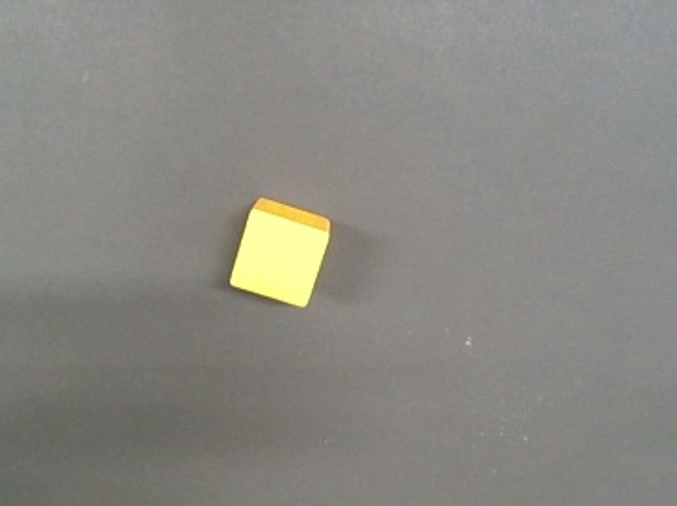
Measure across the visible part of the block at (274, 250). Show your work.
Physical span ≈ 5.1 cm
Opposite edges: (240, 239), (320, 266)
Apparent span = √((320 − 240)² + (266 − 239)²) = 84 px
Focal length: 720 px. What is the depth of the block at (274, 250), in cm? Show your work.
Distance = focal length × physical span ÷ apparent span = 720 × 5.1 ÷ 84 = 43.7 cm
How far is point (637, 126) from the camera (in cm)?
46.4
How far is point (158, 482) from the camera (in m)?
0.544
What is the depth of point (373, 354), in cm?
51.2
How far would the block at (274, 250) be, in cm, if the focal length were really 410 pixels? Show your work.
Distance = focal length × physical span ÷ apparent span = 410 × 5.1 ÷ 84 = 24.9 cm
